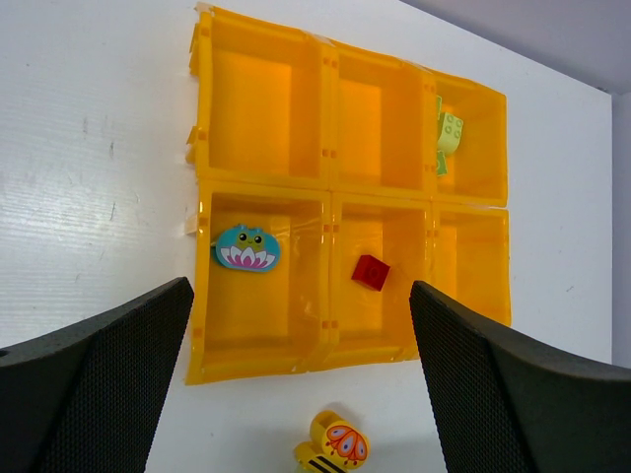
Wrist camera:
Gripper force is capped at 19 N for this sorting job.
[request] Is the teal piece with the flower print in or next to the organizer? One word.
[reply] In
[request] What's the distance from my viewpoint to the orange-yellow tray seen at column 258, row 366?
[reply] Looking through the camera, the orange-yellow tray seen at column 258, row 366 is about 35.8 cm away.
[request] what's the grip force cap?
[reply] 19 N
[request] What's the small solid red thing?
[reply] a small red cube
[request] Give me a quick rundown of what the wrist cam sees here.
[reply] A yellow-orange organizer with six compartments sits on a pale surface, with a few small colorful items in some compartments and others empty. A yellow toy piece lies outside it near the bottom of the view, between two dark gripper fingers.
